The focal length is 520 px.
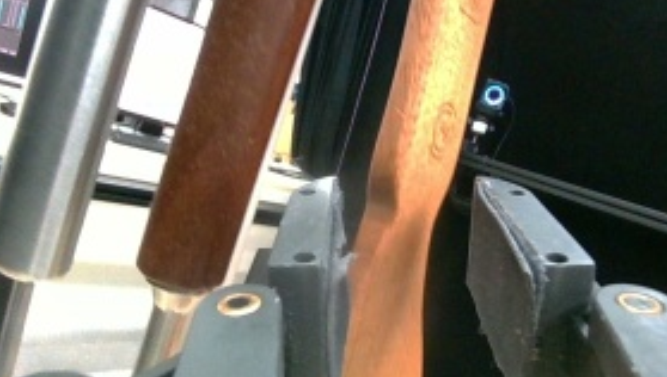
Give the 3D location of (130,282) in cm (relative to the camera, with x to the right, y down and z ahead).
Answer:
(-58.5, 27.3, 151.5)

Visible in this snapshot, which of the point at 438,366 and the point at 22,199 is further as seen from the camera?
the point at 438,366

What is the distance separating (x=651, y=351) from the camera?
0.060 meters

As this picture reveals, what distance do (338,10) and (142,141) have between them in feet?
2.871

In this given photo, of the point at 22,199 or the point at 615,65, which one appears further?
the point at 615,65

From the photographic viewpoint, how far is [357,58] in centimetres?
187.3

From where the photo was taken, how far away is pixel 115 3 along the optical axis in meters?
0.100

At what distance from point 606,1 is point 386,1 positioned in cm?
53.3

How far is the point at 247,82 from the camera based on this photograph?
0.092m

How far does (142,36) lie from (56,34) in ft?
5.254

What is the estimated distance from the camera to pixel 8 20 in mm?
1394

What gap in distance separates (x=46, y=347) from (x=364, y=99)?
116.5 centimetres

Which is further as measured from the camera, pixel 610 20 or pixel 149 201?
pixel 610 20

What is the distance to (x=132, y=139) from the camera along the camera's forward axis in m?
1.561

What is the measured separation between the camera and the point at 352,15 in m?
1.876

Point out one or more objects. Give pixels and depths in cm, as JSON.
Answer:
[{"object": "steel handle", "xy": [70, 82], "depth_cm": 10.0}, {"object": "darker wooden handle", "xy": [240, 82], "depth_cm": 9.2}]

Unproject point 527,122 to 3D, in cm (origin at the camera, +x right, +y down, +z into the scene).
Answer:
(51.1, -17.3, 134.1)

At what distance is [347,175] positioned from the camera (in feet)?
4.592
